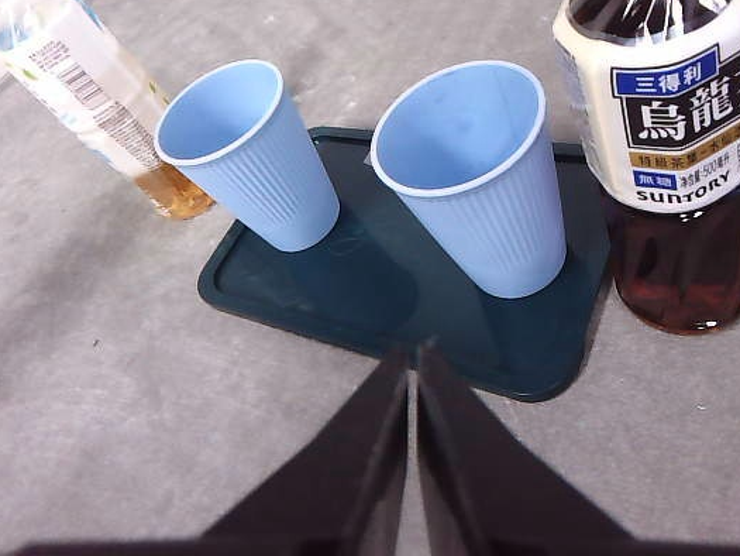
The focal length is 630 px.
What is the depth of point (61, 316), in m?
0.461
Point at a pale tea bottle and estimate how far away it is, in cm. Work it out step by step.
Location: (85, 91)
Edge pixels: (52, 111), (120, 44)
Apparent size = √((120 - 52)² + (111 - 44)²) = 95 px
Actual size ≈ 5.7 cm
Distance = focal length × actual size / apparent size = 630 × 5.7 / 95 = 37.8 cm
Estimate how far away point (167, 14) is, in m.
0.703
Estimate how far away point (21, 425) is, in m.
0.410
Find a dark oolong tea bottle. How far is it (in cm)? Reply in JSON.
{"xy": [668, 106], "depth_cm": 19.1}
